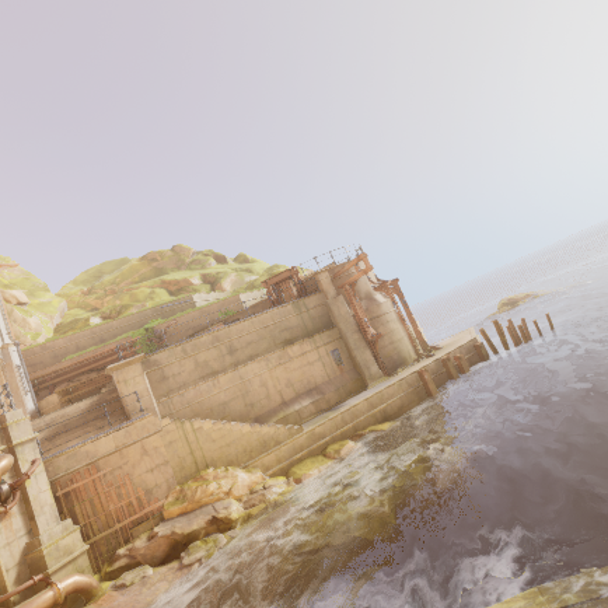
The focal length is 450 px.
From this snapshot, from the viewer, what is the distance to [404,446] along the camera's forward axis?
1829 cm

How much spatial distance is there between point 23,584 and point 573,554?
14.8m

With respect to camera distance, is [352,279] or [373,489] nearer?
[373,489]

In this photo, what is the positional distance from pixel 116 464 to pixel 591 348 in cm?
2180

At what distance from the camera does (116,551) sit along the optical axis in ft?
54.6

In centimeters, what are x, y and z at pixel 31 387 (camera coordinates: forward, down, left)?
(2593, 435, 1453)

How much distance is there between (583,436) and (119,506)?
610 inches

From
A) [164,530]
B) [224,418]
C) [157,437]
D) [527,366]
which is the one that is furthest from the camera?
[527,366]

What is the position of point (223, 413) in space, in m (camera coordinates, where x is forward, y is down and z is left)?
(21.91, 5.05, 3.65)

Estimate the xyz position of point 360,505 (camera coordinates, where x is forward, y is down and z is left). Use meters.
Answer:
(14.50, 6.18, -1.83)

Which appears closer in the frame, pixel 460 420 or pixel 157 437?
pixel 157 437

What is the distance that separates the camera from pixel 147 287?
3925cm

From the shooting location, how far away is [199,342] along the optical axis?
886 inches

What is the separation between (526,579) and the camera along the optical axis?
8.77 meters

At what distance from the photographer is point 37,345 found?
29419 millimetres

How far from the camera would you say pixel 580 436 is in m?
13.2

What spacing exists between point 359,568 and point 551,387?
39.3ft

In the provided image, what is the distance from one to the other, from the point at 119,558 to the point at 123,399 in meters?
5.96

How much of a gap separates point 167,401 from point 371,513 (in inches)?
441

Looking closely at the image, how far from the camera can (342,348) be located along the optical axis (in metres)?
25.1

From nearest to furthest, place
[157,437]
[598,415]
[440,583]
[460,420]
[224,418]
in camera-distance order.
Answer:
1. [440,583]
2. [598,415]
3. [157,437]
4. [460,420]
5. [224,418]

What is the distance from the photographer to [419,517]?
12.6 m

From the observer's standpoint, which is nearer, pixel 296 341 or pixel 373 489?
pixel 373 489
